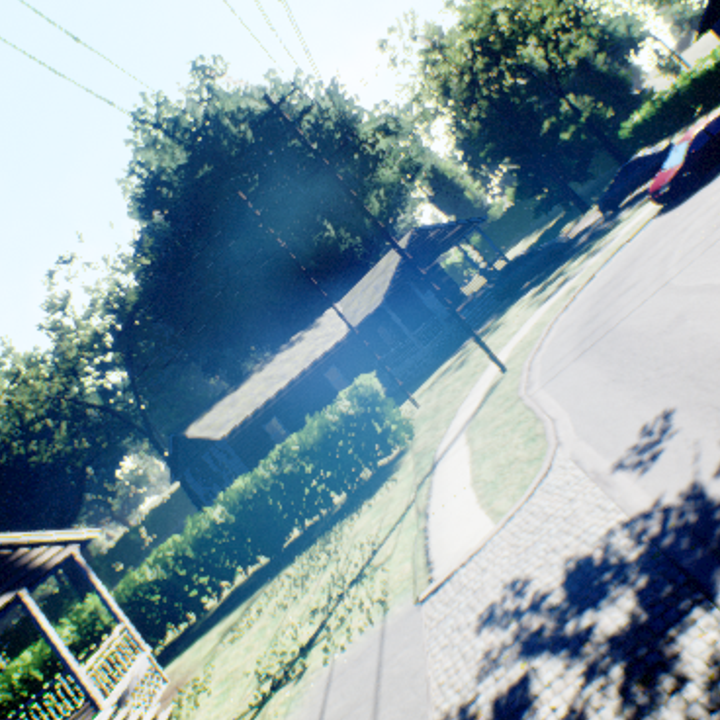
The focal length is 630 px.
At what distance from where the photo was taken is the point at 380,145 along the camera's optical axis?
66.6 meters

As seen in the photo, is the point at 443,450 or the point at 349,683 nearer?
the point at 349,683

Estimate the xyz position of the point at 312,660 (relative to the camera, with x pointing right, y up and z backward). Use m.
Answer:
(-0.92, -5.30, -12.19)

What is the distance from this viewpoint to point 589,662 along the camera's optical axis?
6.68 metres

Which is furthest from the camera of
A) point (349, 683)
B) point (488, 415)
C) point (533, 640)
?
point (488, 415)

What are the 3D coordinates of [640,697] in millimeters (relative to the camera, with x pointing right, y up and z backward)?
(2321, -2753, -5887)

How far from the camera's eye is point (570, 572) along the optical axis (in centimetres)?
828

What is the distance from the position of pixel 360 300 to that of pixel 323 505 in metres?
19.7

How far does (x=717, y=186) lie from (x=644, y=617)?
18818 mm

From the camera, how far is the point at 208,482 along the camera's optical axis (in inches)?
1542

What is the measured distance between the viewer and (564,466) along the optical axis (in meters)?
11.1

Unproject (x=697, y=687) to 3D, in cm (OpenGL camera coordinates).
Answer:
(264, -252, -557)

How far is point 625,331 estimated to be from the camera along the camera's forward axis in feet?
49.2

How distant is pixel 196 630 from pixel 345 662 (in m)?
12.4

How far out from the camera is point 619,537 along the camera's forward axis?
8.17m

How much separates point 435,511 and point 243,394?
24.6 m

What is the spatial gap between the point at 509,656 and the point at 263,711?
599 cm

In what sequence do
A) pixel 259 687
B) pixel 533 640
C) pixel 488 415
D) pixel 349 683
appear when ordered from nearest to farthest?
pixel 533 640, pixel 349 683, pixel 259 687, pixel 488 415

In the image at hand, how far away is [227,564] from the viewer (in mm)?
22044

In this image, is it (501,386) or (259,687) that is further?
(501,386)

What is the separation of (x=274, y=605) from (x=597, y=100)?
229ft

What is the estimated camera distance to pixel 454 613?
31.6ft

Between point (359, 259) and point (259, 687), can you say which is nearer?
point (259, 687)
